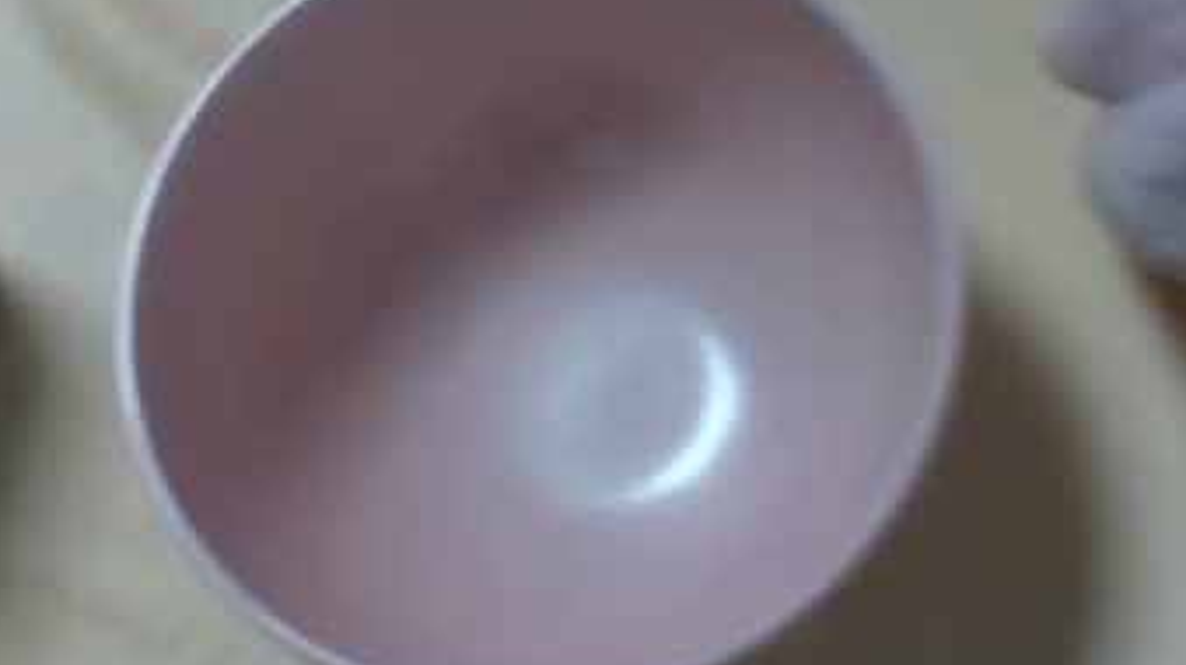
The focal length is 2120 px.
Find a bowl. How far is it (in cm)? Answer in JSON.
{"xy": [540, 330], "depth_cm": 43.6}
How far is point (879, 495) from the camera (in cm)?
35.2
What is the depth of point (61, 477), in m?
0.443
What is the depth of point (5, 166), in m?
0.470
